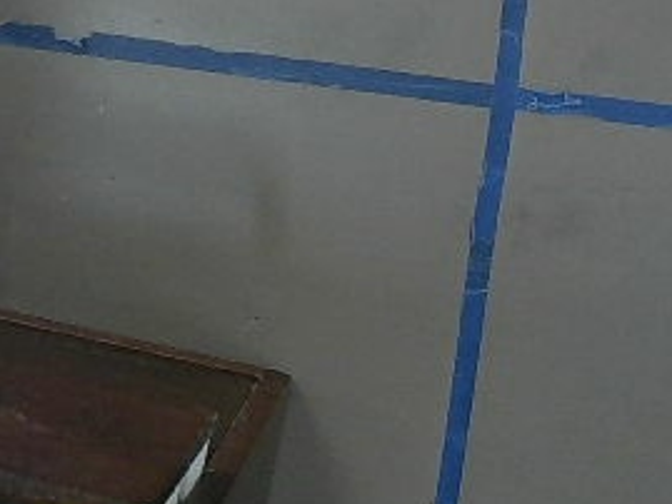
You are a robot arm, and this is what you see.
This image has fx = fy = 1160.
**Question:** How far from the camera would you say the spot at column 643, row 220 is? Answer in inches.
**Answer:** It's roughly 18.7 in from the lens.

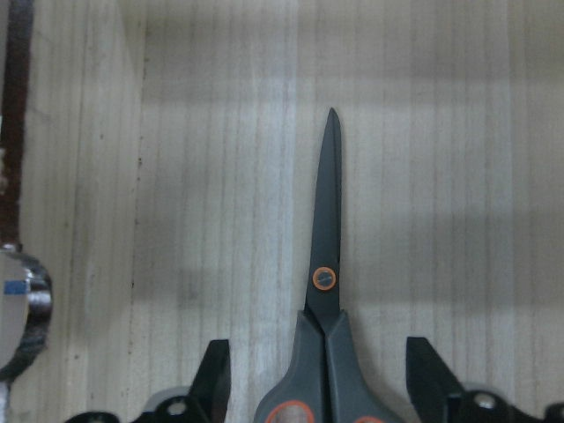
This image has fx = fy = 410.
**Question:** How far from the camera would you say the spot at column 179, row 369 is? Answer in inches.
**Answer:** It's roughly 7.6 in from the lens.

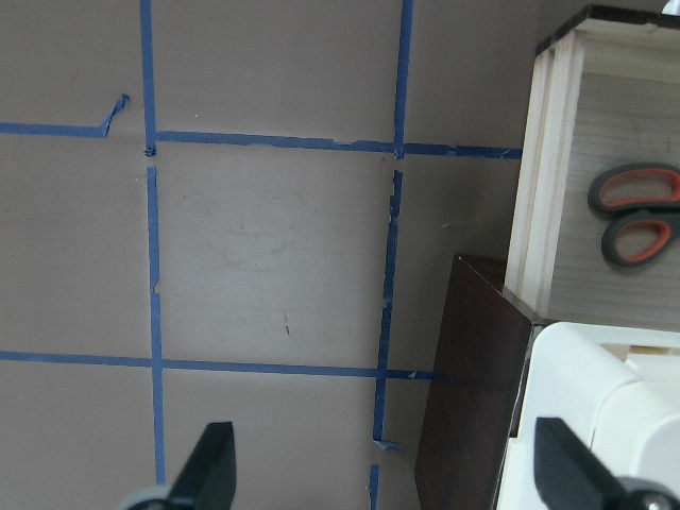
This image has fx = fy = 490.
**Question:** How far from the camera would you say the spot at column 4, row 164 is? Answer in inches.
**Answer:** It's roughly 18.8 in from the lens.

